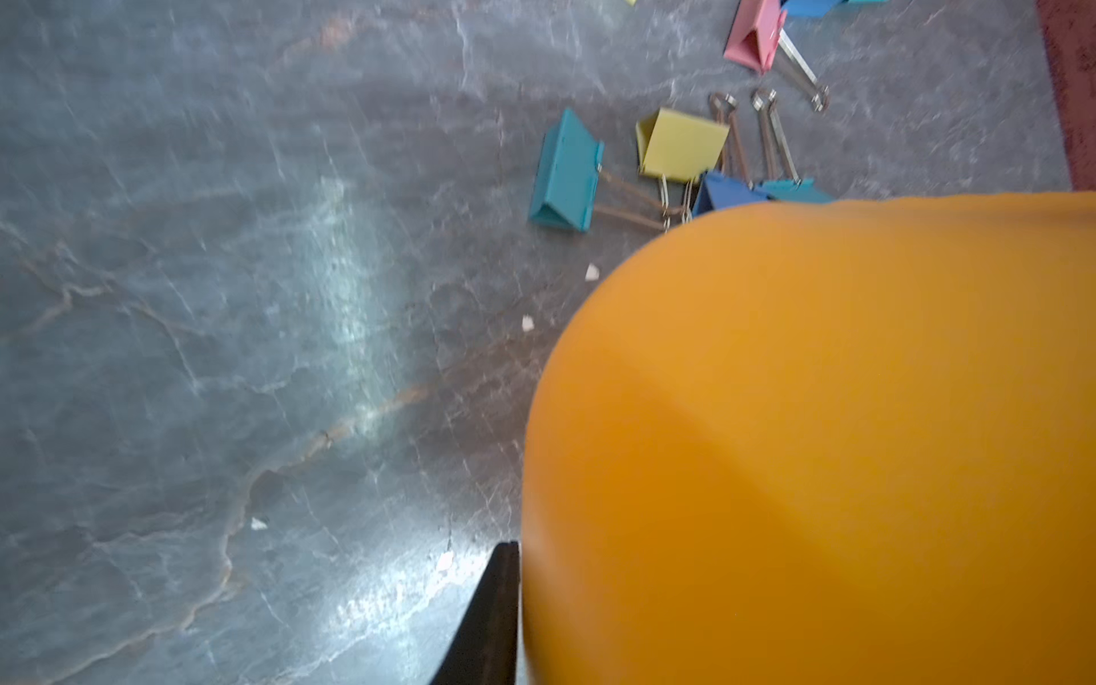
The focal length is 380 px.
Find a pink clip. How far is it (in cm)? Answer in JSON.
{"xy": [759, 41], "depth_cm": 26.4}
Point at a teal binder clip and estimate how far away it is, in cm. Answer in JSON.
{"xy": [793, 189], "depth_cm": 26.4}
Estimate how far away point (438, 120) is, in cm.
19.8
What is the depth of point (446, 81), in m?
0.20
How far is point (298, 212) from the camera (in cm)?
17.5
